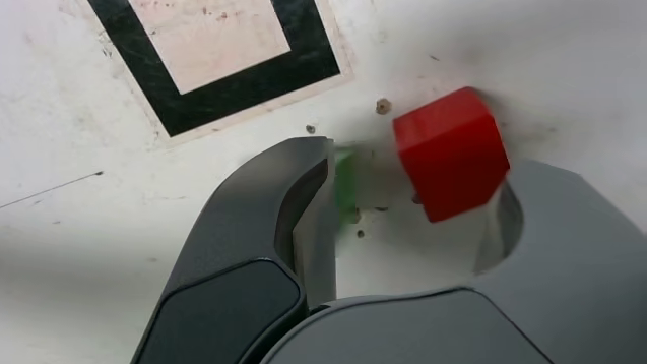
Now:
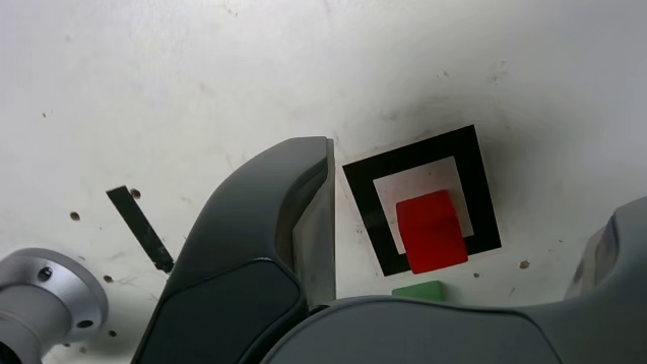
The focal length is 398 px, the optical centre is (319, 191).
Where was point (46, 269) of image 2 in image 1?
out of view
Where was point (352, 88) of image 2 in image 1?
out of view
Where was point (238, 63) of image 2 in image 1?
out of view
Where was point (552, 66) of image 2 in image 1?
out of view
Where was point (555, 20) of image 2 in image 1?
out of view
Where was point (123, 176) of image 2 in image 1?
out of view
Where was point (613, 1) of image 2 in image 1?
out of view
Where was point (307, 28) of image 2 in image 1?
out of view
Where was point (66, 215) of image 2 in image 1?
out of view
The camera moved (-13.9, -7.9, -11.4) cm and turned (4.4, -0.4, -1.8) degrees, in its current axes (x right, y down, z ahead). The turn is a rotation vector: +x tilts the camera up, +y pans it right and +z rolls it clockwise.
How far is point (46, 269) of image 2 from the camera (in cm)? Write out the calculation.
Match in image 1: out of view, so can't triangulate
Depth ≈ 34.7 cm
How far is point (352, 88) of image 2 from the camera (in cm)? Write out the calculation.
Match in image 1: out of view, so can't triangulate
Depth ≈ 26.8 cm
